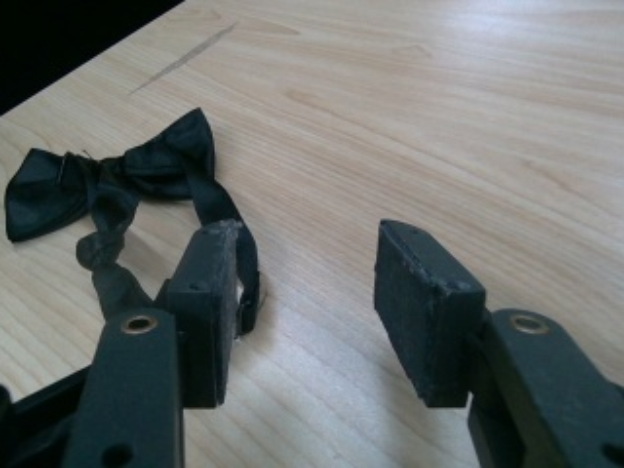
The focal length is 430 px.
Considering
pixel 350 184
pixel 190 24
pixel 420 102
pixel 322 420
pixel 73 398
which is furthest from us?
pixel 190 24

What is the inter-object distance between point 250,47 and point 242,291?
17.8cm

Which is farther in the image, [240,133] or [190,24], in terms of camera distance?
[190,24]

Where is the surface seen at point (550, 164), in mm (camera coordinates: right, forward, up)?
(85, 160, 25)

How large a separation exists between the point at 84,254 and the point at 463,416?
4.79 inches

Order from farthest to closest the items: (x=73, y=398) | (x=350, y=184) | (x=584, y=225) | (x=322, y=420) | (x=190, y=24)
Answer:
(x=190, y=24), (x=350, y=184), (x=584, y=225), (x=322, y=420), (x=73, y=398)

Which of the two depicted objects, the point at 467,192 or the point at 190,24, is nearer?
the point at 467,192

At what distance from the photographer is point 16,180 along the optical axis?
0.596 feet

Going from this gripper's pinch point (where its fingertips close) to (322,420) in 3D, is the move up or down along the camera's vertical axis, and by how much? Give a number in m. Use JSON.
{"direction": "down", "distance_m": 0.043}

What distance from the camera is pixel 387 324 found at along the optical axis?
10.2cm

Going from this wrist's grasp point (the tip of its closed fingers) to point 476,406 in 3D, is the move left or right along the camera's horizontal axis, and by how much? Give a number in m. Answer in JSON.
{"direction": "right", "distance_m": 0.029}

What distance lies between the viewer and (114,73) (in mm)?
265

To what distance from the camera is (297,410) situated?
116 millimetres

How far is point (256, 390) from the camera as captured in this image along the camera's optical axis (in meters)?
0.12

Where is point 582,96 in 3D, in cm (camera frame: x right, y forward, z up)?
(10.9, 18.1, 5.6)

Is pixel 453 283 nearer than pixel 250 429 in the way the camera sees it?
Yes

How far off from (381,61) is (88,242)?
0.17m

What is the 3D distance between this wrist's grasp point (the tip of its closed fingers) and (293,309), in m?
0.03

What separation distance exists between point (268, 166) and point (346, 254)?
0.06 m

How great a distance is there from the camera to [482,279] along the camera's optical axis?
134 millimetres

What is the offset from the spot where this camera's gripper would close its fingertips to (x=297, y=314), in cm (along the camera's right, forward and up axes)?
(-0.3, 2.3, -1.9)

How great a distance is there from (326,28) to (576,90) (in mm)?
137

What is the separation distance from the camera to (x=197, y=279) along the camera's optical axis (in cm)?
7.5

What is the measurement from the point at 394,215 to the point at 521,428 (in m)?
0.10

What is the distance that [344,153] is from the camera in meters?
0.18

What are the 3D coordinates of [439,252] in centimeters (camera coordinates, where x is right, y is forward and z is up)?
(2.5, 8.7, -0.4)

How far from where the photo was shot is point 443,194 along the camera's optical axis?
0.520 ft
